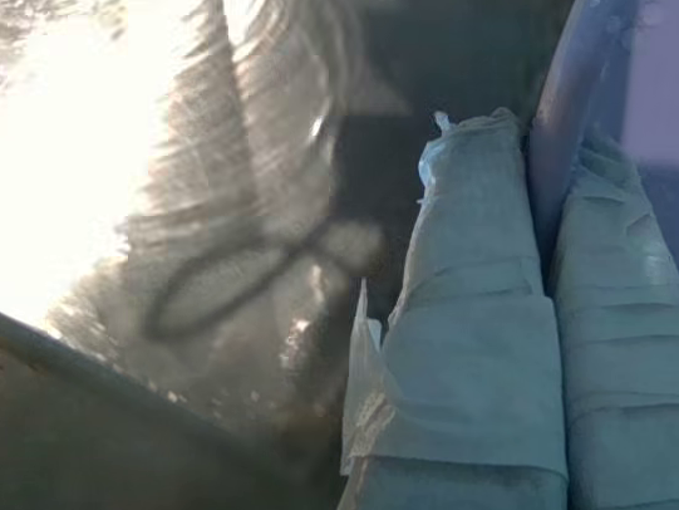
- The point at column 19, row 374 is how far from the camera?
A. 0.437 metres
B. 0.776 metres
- A
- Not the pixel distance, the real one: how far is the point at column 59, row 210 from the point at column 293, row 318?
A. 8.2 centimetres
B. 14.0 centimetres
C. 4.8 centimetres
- B
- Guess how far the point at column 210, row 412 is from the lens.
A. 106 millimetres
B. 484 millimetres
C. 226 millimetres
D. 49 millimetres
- B
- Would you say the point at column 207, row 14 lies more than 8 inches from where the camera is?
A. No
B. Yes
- B
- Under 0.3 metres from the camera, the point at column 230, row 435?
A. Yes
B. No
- B
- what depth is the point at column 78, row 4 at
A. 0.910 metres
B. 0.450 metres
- B
